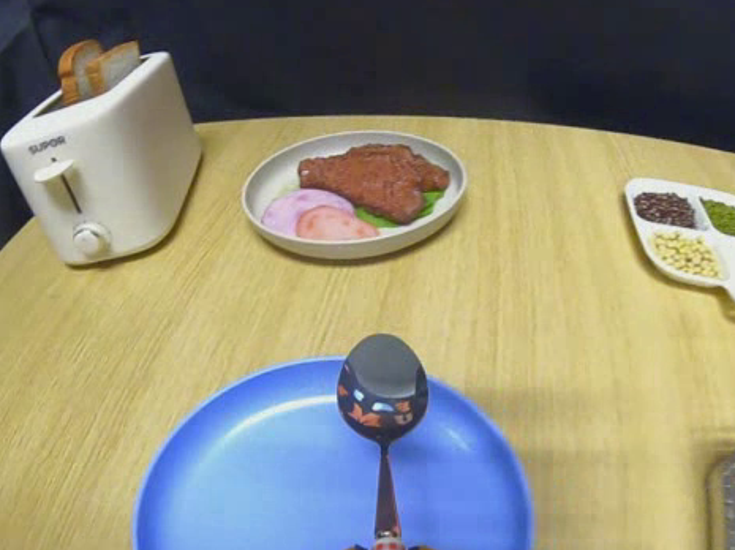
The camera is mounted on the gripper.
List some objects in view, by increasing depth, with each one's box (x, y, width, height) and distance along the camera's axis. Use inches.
bread slice: [57, 40, 44, 64]; 13.1 in
bread slice: [92, 41, 49, 52]; 13.5 in
white toaster: [0, 52, 202, 214]; 13.5 in
cooked meat: [299, 144, 151, 80]; 16.9 in
white divided plate: [242, 130, 224, 131]; 18.5 in

